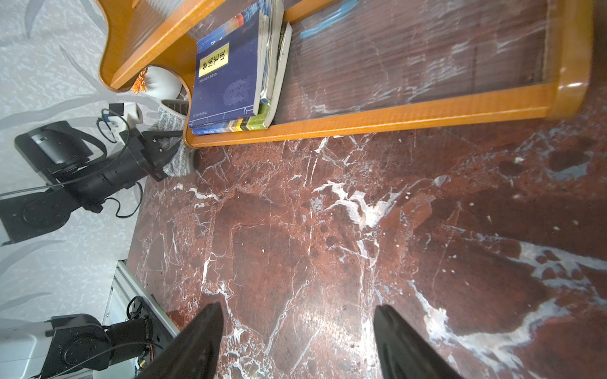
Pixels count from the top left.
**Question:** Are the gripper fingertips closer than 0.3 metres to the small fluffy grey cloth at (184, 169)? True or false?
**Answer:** False.

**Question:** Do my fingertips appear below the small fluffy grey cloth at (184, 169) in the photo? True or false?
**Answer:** True.

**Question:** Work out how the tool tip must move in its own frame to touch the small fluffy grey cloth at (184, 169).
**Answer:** 0.242 metres to the left; 0.075 metres down; 0.357 metres forward.

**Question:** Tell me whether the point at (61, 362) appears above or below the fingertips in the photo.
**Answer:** Below.

